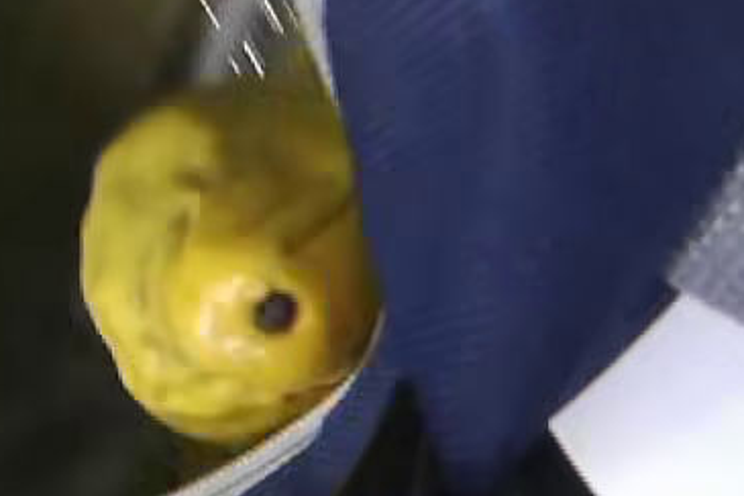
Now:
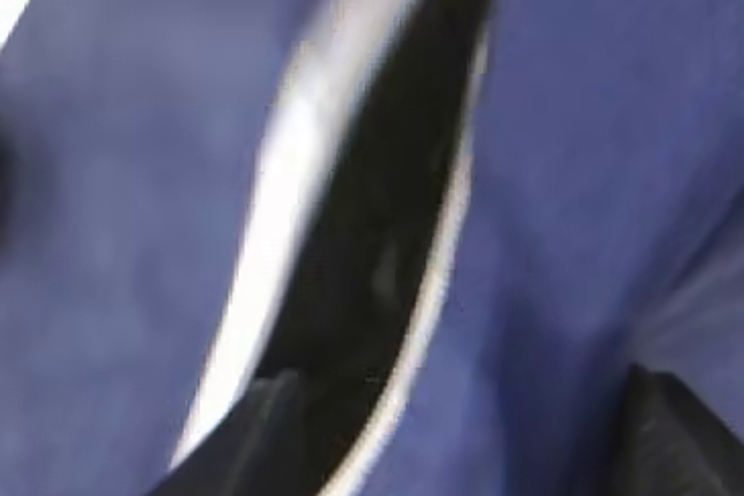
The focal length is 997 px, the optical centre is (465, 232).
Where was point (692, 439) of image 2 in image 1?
on the gripper
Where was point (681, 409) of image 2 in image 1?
on the gripper
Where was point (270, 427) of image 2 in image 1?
on the gripper
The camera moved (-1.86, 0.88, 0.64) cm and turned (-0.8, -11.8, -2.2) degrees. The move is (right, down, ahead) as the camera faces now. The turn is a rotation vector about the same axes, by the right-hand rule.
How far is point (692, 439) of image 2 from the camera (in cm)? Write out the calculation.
Same point in image 1: it moves with the camera, so can't triangulate
Depth ≈ 9.8 cm
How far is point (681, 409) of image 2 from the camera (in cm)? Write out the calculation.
Same point in image 1: it moves with the camera, so can't triangulate
Depth ≈ 10.4 cm
